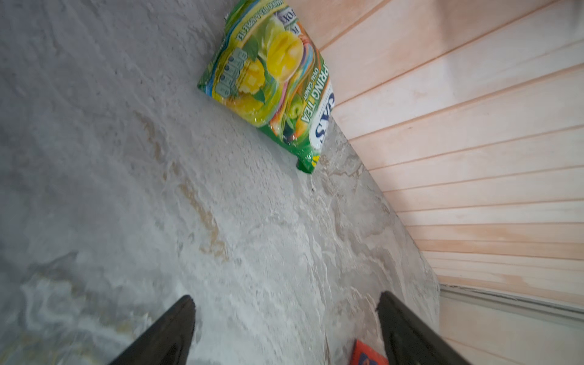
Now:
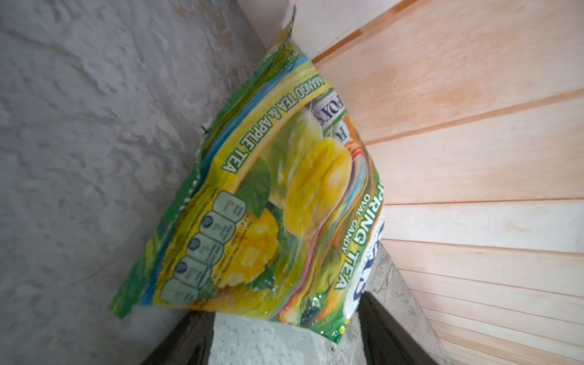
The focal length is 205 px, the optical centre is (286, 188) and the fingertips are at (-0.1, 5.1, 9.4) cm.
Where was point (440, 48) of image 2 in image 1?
out of view
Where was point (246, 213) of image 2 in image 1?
[248, 58]
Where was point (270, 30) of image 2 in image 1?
out of view
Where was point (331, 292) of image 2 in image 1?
[299, 121]
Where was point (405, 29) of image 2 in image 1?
out of view
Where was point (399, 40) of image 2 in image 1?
out of view
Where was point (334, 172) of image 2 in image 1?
[293, 49]
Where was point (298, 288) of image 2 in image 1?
[278, 109]
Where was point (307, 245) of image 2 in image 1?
[281, 86]
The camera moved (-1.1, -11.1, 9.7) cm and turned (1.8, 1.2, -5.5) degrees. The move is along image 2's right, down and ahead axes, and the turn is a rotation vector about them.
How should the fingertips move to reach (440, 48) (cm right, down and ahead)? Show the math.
Match in image 1: out of view, so can't triangulate
Depth ≈ 9.7 cm
Right of the camera ≈ 7.3 cm
Down from the camera ≈ -6.2 cm
Offset = (right, down, depth) − fingertips = (7.3, -6.2, 9.7) − (-0.1, 5.1, 9.4) = (7.4, -11.3, 0.3) cm
Is that point where the fingertips would close? no
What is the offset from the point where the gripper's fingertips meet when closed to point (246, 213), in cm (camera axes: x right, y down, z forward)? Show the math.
Match in image 1: (248, 58)
Lens distortion: small, but non-square pixels can throw off triangulation
Depth ≈ 8.2 cm
Right of the camera = (x − centre x) × depth ÷ focal length = (246 − 286) × 8.2 ÷ 205 = -1.6 cm
Down from the camera = (y − centre y) × depth ÷ focal length = (213 − 188) × 8.2 ÷ 205 = 1.0 cm
Offset = (right, down, depth) − fingertips = (-1.6, 1.0, 8.2) − (-0.1, 5.1, 9.4) = (-1.5, -4.1, -1.2) cm
Is that point where the fingertips would close? no
